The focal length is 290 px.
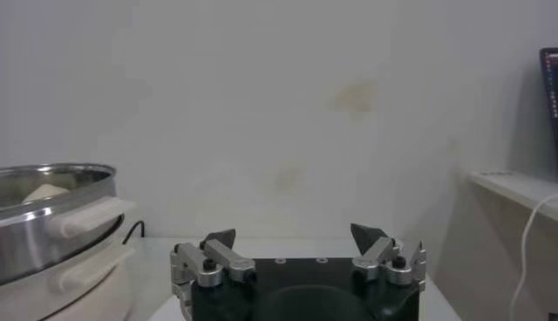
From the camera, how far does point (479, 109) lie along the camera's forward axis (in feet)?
1.97

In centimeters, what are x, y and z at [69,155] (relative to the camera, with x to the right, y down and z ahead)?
(-50.4, -2.4, 67.6)

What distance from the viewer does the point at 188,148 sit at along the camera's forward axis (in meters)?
0.65

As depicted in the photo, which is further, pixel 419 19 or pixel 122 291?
pixel 419 19

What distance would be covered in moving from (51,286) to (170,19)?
1.690 feet

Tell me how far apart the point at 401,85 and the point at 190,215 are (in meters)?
0.55

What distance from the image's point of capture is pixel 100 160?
671 millimetres

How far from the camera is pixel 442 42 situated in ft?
1.89

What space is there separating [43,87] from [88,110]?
0.12 metres

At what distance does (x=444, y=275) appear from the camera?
681 mm

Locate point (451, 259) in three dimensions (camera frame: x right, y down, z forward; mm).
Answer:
(401, 220, 672)

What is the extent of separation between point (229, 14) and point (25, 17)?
0.44 meters

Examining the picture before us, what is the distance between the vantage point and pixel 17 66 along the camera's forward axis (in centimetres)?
64.2

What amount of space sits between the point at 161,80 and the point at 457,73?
0.62 m

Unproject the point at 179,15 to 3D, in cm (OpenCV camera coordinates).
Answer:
(-21.0, -30.9, 58.6)

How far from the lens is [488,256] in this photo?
26.20 inches

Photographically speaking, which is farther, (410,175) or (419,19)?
(410,175)

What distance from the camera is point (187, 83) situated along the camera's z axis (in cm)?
61.4

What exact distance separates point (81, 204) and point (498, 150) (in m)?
0.76

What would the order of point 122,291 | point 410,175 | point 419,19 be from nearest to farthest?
point 122,291, point 419,19, point 410,175

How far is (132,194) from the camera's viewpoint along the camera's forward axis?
67.8 centimetres

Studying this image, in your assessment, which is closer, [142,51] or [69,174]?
[69,174]

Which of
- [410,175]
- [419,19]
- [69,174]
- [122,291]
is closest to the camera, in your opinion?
[122,291]
